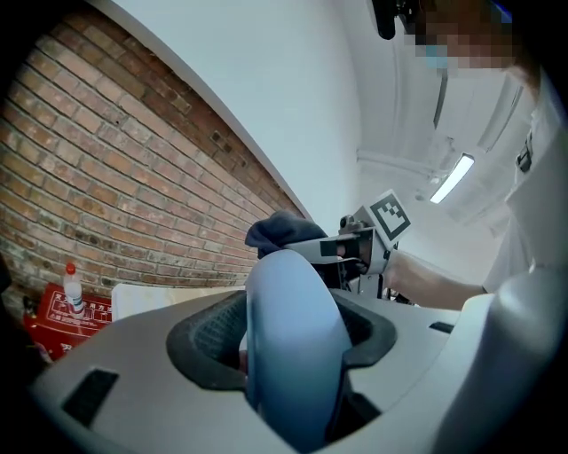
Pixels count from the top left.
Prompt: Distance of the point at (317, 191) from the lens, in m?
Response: 1.187 meters

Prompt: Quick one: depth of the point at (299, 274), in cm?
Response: 10.4 centimeters

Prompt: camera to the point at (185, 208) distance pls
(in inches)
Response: 20.6 inches

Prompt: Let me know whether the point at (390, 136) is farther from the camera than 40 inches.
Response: Yes

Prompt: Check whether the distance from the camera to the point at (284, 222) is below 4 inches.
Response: No

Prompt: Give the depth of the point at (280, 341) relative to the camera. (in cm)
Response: 6.8 centimeters

